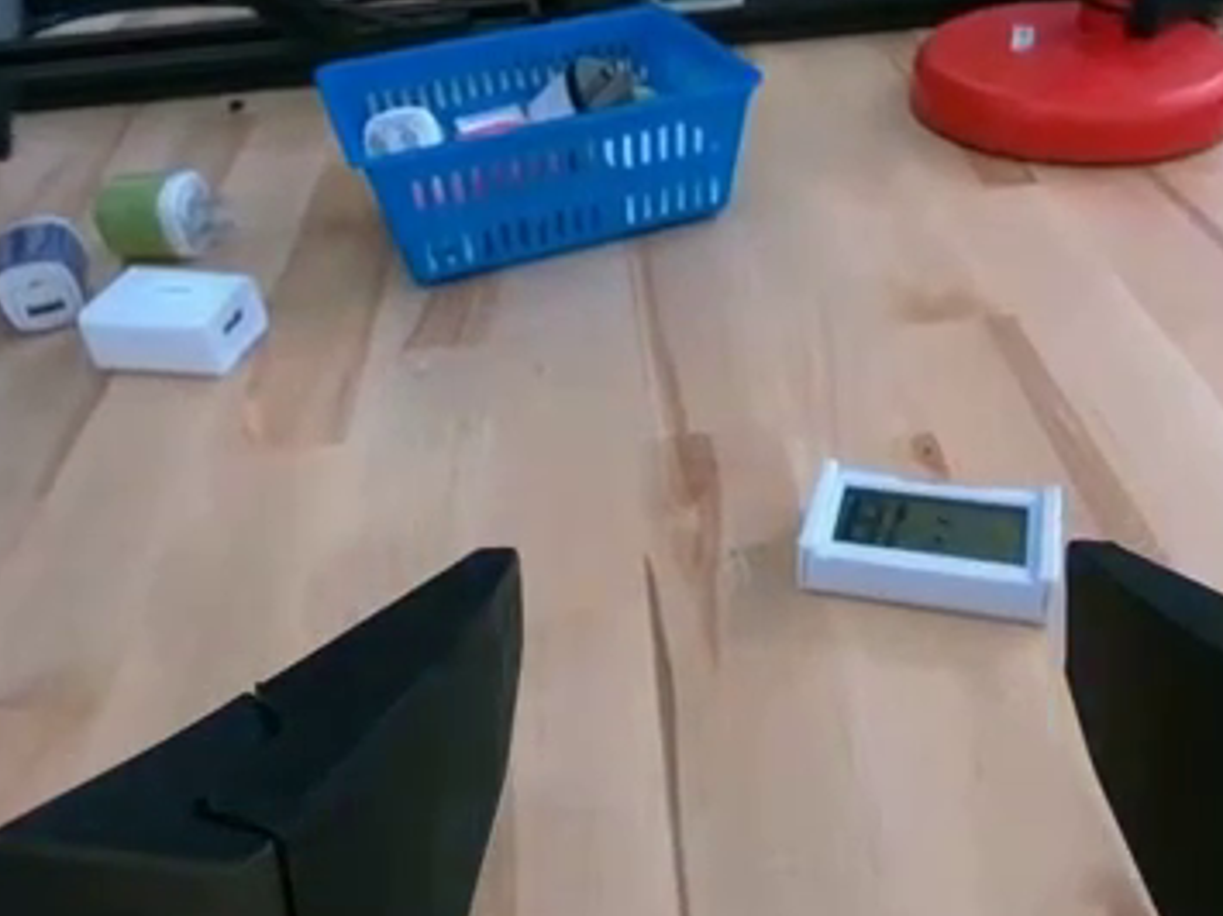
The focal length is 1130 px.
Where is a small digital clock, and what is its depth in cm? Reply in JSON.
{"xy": [942, 545], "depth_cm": 27.5}
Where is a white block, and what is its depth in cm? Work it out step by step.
Pixel: (177, 321)
Edge pixels: (170, 374), (177, 270)
Size in pixels = √((177 - 170)² + (374 - 270)²) = 104 px
Real size ≈ 3.7 cm
Depth = focal length · real size / size in pixels = 1130 · 3.7 / 104 = 40.2 cm
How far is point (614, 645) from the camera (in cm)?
27.3
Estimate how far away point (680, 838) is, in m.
0.229
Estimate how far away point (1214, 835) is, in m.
0.081
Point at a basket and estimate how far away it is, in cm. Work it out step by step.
Pixel: (583, 180)
Edge pixels: (371, 176), (749, 100)
Size in pixels = √((749 - 371)² + (176 - 100)²) = 386 px
Real size ≈ 13.9 cm
Depth = focal length · real size / size in pixels = 1130 · 13.9 / 386 = 40.7 cm
